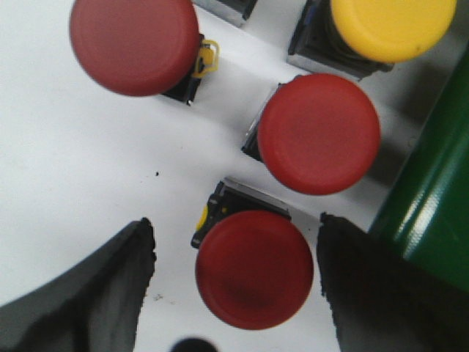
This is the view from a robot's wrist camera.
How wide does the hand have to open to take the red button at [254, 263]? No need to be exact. Somewhere near 37 mm.
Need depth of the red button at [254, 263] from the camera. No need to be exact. Maybe 113 mm.
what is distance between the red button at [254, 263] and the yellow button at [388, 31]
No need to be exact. Somewhere around 82 mm.
